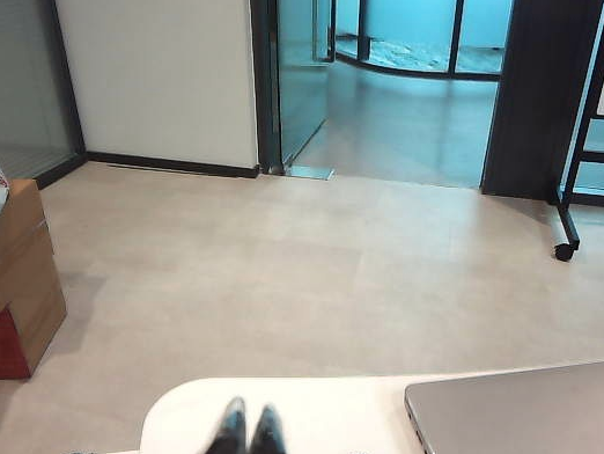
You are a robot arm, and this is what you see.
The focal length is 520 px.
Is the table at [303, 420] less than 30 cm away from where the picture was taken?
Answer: No.
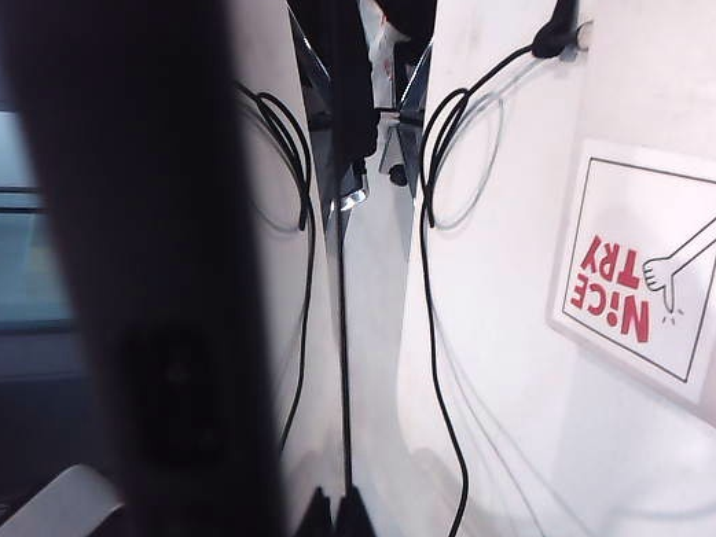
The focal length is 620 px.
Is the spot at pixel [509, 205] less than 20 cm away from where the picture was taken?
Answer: No.
